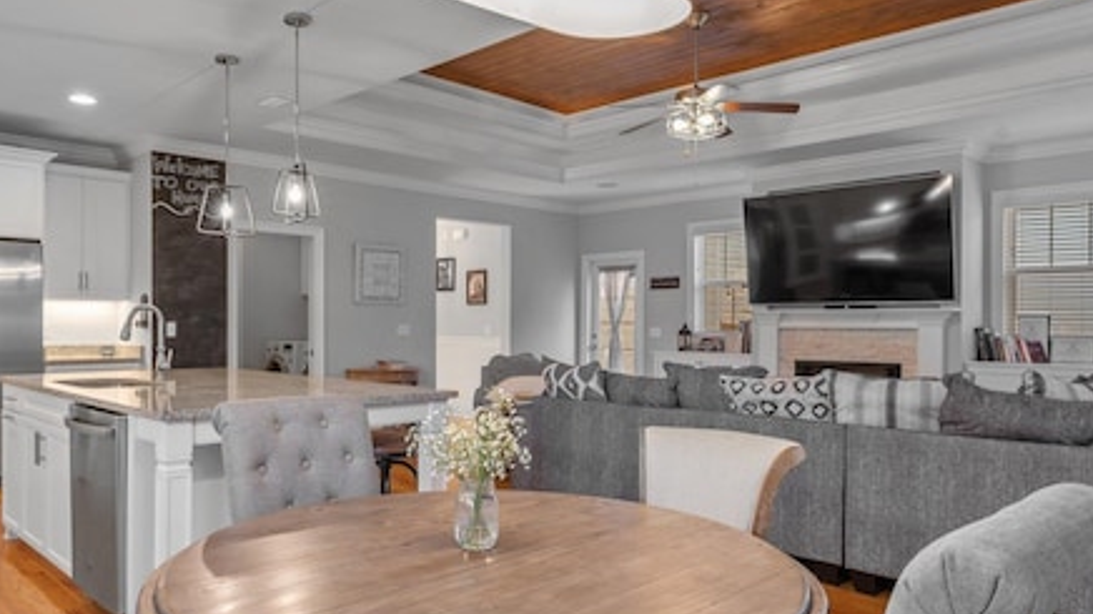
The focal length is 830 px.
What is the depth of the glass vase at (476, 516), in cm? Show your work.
Endpoints: (476, 480), (476, 553)
True size ≈ 14.0 cm
Apparent size = 553 − 480 = 73 px
Depth = focal length × true size / apparent size = 830 × 14.0 / 73 = 159.2 cm
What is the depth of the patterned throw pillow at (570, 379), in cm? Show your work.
Endpoints: (542, 379), (604, 382)
True size ≈ 33.9 cm
Apparent size = √((604 − 542)² + (382 − 379)²) = 62 px
Depth = focal length × true size / apparent size = 830 × 33.9 / 62 = 453.8 cm
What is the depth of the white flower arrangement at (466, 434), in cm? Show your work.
Endpoints: (416, 436), (527, 436)
True size ≈ 21.4 cm
Apparent size = 527 − 416 = 111 px
Depth = focal length × true size / apparent size = 830 × 21.4 / 111 = 160.0 cm
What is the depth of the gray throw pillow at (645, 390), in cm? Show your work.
Endpoints: (604, 386), (675, 393)
True size ≈ 37.3 cm
Apparent size = √((675 − 604)² + (393 − 386)²) = 71 px
Depth = focal length × true size / apparent size = 830 × 37.3 / 71 = 436.0 cm
